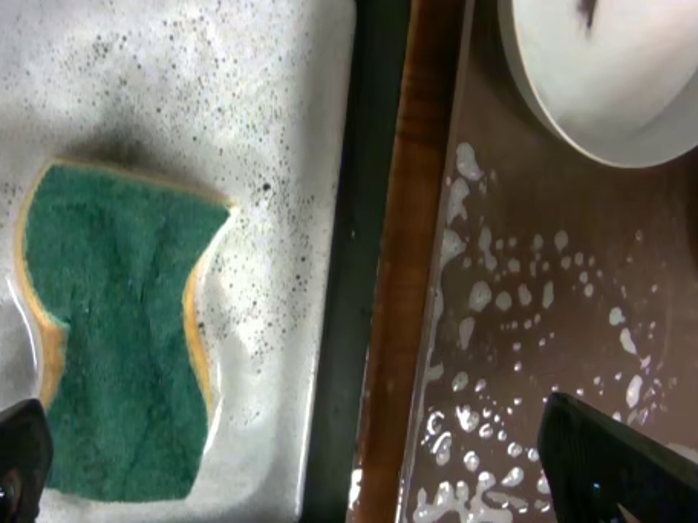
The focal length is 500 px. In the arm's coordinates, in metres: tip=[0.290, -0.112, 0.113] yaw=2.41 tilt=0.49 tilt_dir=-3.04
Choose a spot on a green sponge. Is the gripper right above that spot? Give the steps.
Green sponge: pixel (118, 234)
Spot straight below the gripper: (199, 302)
Error right in the picture ≈ -0.032 m
Error up in the picture ≈ 0.031 m
Picture right, in the arm's axes = (cos(yaw), sin(yaw)) = (cos(2.41), sin(2.41)) = (-0.744, 0.668)
Picture up, in the arm's axes = (-sin(yaw), cos(yaw)) = (-0.668, -0.744)
Move = error right × picture right + error up × picture up = -0.032 × (-0.744, 0.668) + 0.031 × (-0.668, -0.744) = (0.003, -0.044) m
New position = tip + move = (0.290, -0.112) + (0.003, -0.044) = (0.293, -0.156) m
Length of the move = √(0.003² + (-0.044)²) = 0.044 m
Lined up (within 0.02 m)? 0.044 ≥ 0.02, so no
